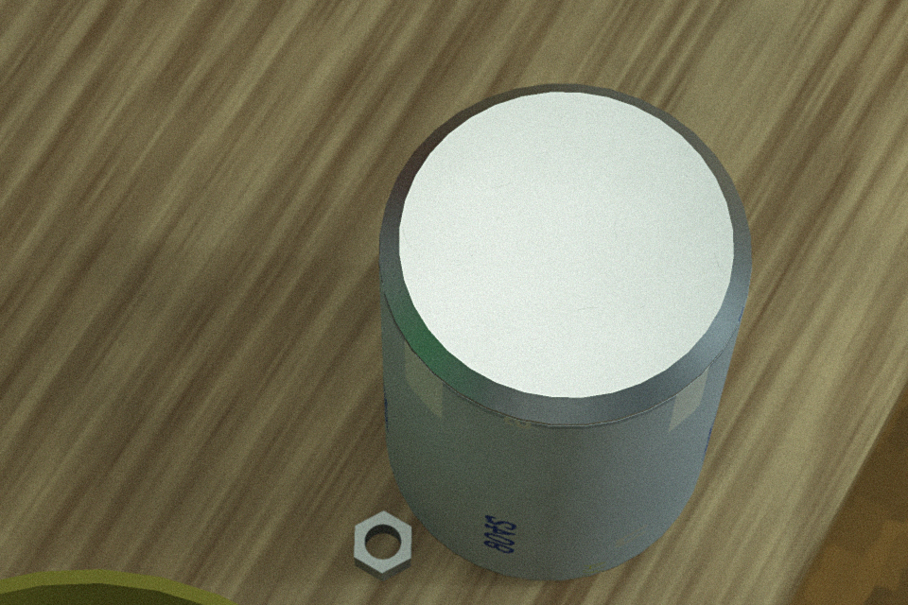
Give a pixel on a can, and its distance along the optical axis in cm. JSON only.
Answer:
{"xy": [557, 326], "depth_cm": 55.5}

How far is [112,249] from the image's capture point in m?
0.68

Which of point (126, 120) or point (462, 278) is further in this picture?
point (126, 120)

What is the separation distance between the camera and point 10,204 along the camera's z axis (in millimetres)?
685

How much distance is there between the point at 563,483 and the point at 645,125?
7.5 centimetres

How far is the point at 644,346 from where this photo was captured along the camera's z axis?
554 mm

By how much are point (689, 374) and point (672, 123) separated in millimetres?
54

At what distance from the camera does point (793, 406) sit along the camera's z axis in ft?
2.19

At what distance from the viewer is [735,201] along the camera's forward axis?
0.57 meters

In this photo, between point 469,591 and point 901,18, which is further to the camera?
point 901,18

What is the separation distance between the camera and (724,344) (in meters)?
0.56

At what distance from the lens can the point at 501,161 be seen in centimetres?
56.9

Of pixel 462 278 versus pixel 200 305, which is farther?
pixel 200 305

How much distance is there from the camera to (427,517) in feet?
2.10

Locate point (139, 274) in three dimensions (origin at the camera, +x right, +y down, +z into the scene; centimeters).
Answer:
(-7.5, -0.7, 67.8)

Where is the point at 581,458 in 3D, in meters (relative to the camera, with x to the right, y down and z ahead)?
(0.025, 0.031, 0.570)

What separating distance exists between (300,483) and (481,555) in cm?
4.9

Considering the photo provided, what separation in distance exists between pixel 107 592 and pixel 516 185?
120 mm
